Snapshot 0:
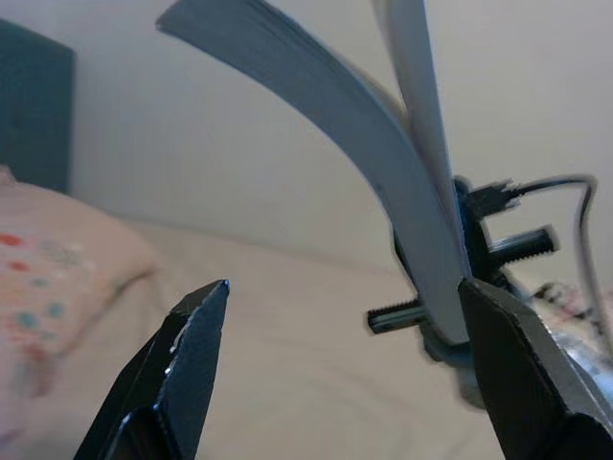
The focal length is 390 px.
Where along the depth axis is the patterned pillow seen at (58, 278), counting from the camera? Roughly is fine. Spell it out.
twenty-one inches

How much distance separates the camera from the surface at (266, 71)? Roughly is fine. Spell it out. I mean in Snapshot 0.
five inches

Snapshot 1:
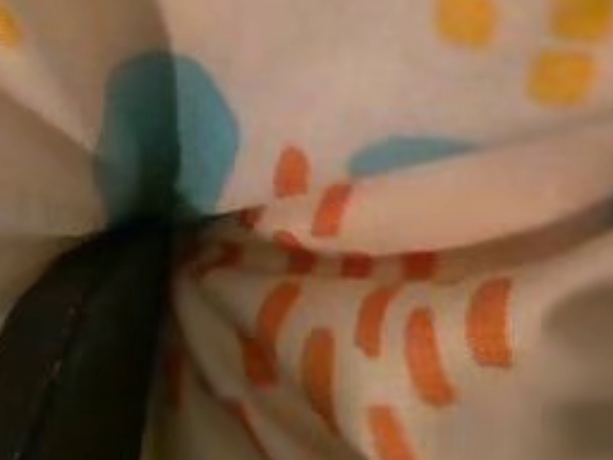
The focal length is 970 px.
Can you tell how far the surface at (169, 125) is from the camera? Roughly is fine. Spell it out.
three inches

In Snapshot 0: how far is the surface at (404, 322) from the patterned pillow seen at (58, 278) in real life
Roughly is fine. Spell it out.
twenty-one inches

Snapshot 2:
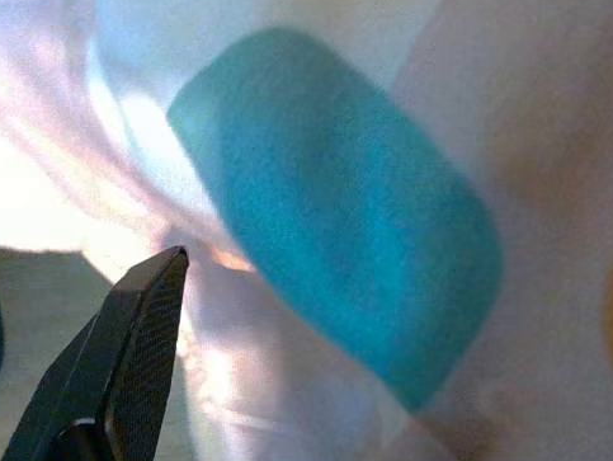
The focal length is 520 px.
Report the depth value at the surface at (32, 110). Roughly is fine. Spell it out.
five inches

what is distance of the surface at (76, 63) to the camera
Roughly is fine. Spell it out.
five inches

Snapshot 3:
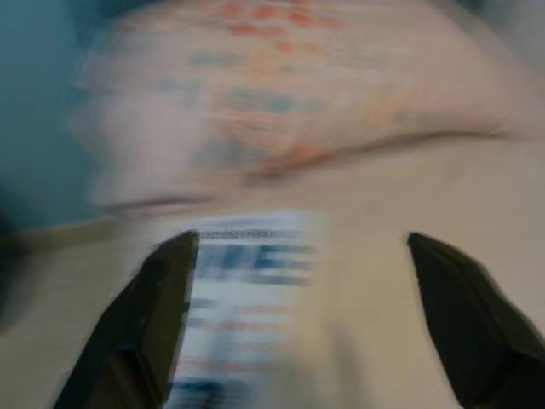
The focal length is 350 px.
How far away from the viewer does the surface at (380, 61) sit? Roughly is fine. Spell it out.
sixteen inches

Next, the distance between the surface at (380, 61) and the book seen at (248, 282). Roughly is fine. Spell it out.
twelve inches

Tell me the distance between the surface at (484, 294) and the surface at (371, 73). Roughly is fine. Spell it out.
fifteen inches

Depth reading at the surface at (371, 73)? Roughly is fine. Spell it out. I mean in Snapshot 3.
sixteen inches

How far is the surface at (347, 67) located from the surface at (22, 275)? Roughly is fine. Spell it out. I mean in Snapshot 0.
twenty-two inches

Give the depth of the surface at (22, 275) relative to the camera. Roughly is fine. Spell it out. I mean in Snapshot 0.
twenty inches

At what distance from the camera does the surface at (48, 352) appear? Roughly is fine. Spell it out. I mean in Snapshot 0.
eighteen inches

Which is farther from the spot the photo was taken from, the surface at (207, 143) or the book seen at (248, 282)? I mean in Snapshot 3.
the surface at (207, 143)

